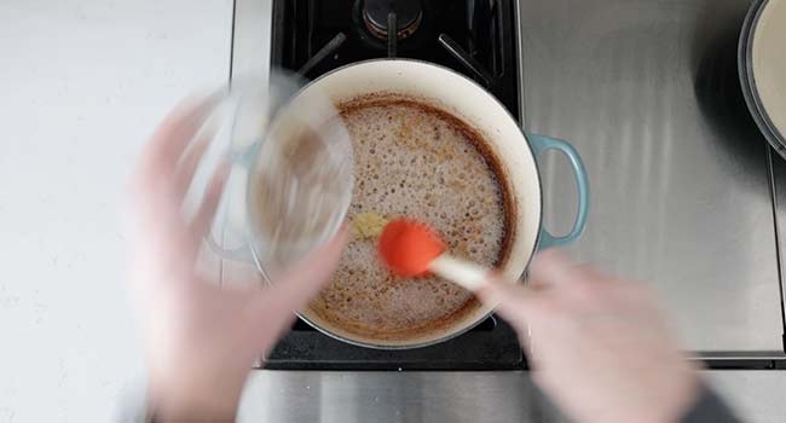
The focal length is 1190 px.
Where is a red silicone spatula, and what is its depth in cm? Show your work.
Location: (426, 255)
Edge pixels: (381, 235), (485, 282)
Size in pixels = sqrt((485 - 381)**2 + (282 - 235)**2) = 114 px
Physical size ~ 10.7 cm
Depth = focal length * physical size / size in pixels = 1190 * 10.7 / 114 = 111.7 cm
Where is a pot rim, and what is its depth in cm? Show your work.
Location: (529, 259)
Edge pixels: (379, 348), (466, 77)
Size in pixels = sqrt((466 - 379)**2 + (348 - 77)**2) = 285 px
Physical size ~ 24.9 cm
Depth = focal length * physical size / size in pixels = 1190 * 24.9 / 285 = 104.0 cm
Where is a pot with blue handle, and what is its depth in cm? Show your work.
Location: (496, 142)
Edge pixels: (409, 59), (510, 279)
Size in pixels = sqrt((510 - 409)**2 + (279 - 59)**2) = 242 px
Physical size ~ 23.1 cm
Depth = focal length * physical size / size in pixels = 1190 * 23.1 / 242 = 113.6 cm
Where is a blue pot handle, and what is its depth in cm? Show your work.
Location: (579, 184)
Edge pixels: (559, 139), (571, 243)
Size in pixels = sqrt((571 - 559)**2 + (243 - 139)**2) = 105 px
Physical size ~ 9.5 cm
Depth = focal length * physical size / size in pixels = 1190 * 9.5 / 105 = 107.7 cm
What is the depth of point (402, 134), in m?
1.21
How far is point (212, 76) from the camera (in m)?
1.26
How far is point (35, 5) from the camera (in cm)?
127.7
